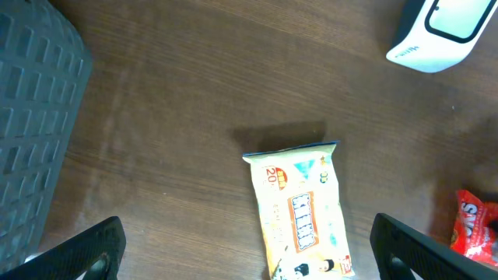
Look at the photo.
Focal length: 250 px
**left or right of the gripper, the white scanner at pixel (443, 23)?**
Right

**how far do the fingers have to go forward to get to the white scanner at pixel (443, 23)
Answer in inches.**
Around 11.6 in

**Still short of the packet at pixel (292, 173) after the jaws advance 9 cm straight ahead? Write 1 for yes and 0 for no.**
1

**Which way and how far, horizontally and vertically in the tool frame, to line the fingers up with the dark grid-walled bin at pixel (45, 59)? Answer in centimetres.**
19.6 cm to the left, 3.7 cm up

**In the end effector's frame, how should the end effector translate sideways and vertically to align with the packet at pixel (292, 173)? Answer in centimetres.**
6.0 cm to the right, 12.1 cm down

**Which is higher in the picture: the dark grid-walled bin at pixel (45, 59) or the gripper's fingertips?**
The dark grid-walled bin at pixel (45, 59)

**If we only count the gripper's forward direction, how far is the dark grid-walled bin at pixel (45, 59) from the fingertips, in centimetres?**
Around 17.9 cm

